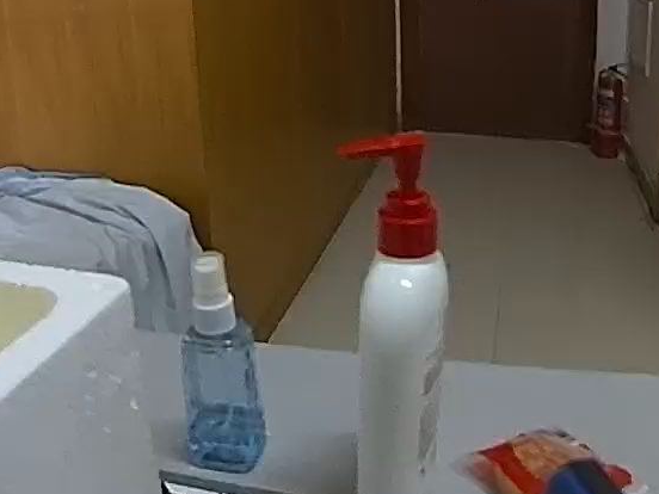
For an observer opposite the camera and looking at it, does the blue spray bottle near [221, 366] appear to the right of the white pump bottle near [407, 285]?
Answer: yes
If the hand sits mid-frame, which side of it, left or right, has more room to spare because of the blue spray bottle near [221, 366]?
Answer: right
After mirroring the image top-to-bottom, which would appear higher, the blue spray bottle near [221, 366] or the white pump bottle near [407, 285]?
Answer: the blue spray bottle
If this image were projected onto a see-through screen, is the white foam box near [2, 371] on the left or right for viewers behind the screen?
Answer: right
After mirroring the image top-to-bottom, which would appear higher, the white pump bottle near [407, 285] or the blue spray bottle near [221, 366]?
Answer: the blue spray bottle
